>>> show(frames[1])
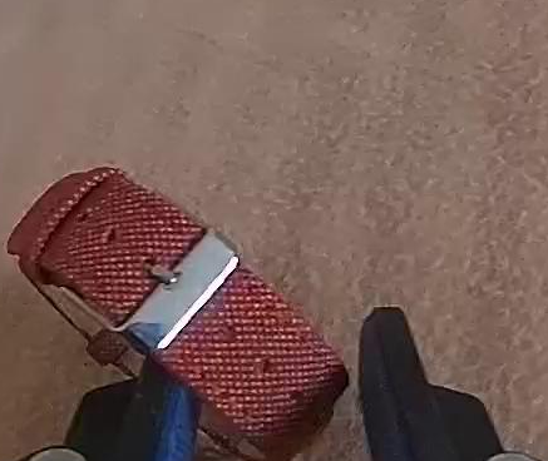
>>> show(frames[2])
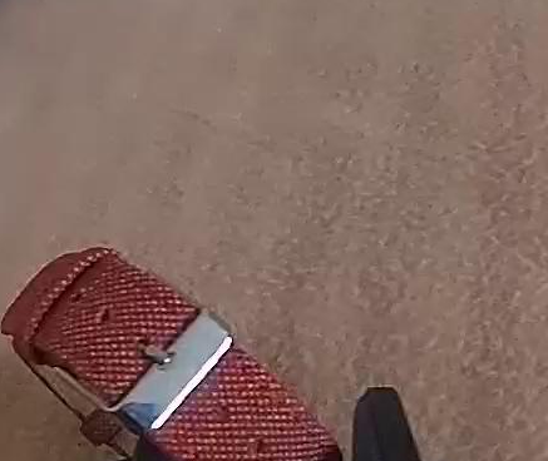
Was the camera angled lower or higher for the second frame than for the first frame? Higher.
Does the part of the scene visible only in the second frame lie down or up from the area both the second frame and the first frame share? Up.
